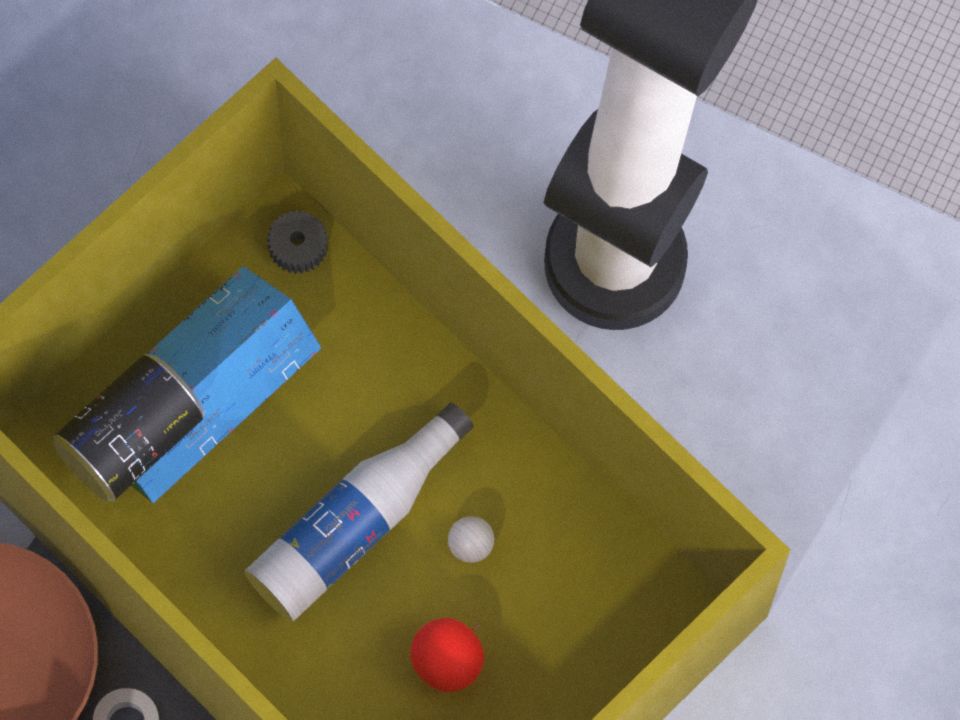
**i need the depth for the ball at pixel (471,539)
Use a full sentence.**
The z-distance from the camera to the ball at pixel (471,539) is 327 cm.

**Less than 140 cm from the camera: is that where the can at pixel (128,427) is? (Y/N)**
N

**what is distance of the gear at pixel (293,231) to the camera
Use a full sentence.**
From the look of it, the gear at pixel (293,231) is 337 cm from the camera.

**Work out how far the spot at (274,620) is from the camera's viewpoint. Use a full sentence.**
The estimated depth of the spot at (274,620) from the camera is 328 cm.

